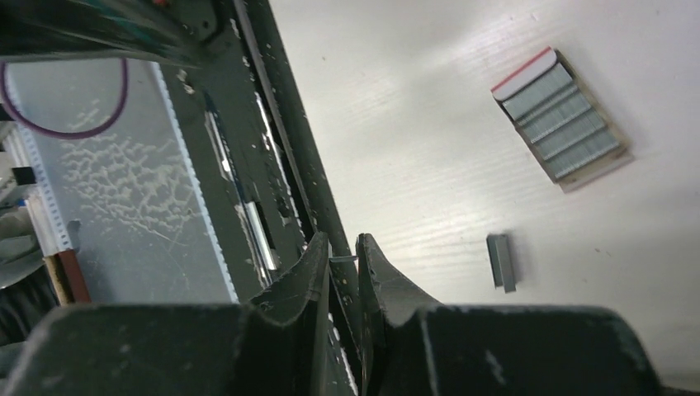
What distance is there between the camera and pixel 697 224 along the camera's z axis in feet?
0.620

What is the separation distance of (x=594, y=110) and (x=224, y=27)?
299 millimetres

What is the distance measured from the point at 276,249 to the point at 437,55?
0.222 m

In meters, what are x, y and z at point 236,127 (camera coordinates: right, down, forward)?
(-0.106, -0.068, 0.339)

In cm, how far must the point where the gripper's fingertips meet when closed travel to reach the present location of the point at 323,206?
16.5

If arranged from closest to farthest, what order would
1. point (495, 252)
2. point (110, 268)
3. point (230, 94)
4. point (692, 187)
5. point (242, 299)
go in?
point (692, 187), point (495, 252), point (230, 94), point (242, 299), point (110, 268)

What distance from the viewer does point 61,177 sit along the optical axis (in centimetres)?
53.4

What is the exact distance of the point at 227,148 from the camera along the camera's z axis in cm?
34.9

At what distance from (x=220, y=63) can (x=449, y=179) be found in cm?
23.6

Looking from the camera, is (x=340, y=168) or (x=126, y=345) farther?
(x=340, y=168)

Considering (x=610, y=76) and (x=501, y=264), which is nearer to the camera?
(x=610, y=76)

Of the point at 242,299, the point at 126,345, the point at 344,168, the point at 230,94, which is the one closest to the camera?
the point at 126,345

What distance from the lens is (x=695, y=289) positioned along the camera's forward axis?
0.638ft

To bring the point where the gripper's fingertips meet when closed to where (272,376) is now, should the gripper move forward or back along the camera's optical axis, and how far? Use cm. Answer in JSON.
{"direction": "back", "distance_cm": 10.0}

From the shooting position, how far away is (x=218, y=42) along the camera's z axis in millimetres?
329

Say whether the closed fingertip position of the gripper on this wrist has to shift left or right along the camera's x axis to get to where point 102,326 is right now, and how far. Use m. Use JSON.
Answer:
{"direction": "left", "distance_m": 0.021}

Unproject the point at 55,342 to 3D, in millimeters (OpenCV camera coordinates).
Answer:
(-27, 13, 32)

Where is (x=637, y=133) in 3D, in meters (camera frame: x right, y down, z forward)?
(0.159, -0.036, 0.194)

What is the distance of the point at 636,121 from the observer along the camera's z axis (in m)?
0.193

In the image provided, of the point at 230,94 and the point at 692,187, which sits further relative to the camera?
the point at 230,94

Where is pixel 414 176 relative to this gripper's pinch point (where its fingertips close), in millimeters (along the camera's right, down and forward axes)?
(51, -34, 113)

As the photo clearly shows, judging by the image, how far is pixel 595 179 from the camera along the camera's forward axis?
20.8 cm

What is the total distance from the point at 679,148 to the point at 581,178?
0.150 ft

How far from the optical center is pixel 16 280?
802 millimetres

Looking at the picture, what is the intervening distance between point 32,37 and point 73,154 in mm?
489

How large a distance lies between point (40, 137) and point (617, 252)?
2.388 ft

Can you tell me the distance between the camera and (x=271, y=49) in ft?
1.005
